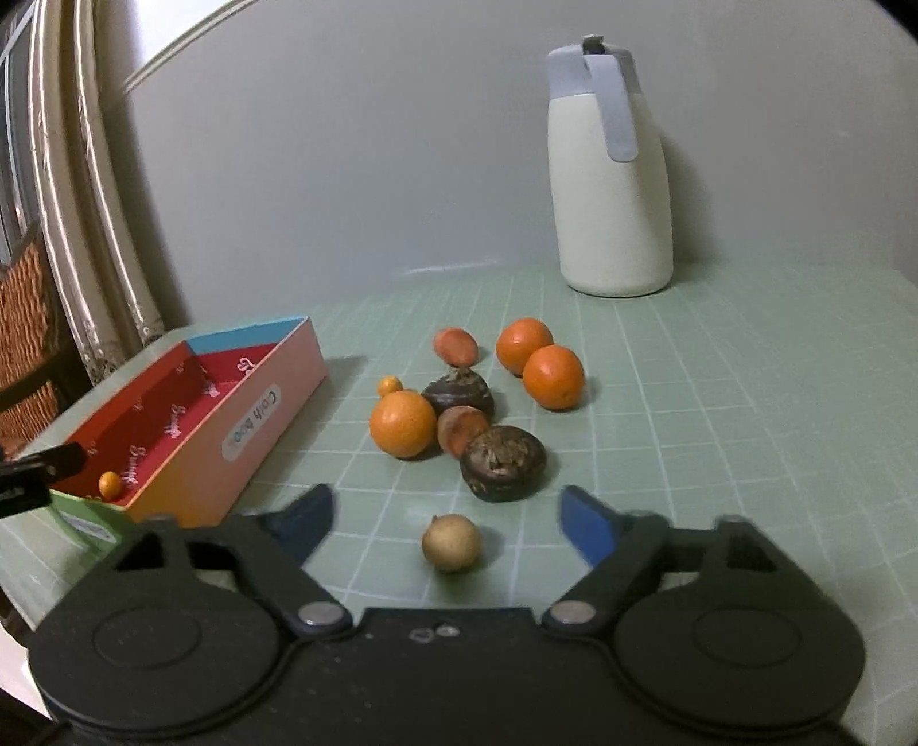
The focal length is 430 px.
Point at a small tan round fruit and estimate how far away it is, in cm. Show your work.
Pixel: (452, 543)
Endpoints: (421, 544), (482, 544)
Size in the image = 482 - 421 = 61 px
Physical size ≈ 2.6 cm
Distance = focal length · physical size / size in the image = 430 · 2.6 / 61 = 18.3 cm
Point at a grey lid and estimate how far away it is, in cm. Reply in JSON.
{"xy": [571, 74], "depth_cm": 31.0}
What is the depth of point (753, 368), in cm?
25.5
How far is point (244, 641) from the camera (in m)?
0.046
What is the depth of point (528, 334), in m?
0.290
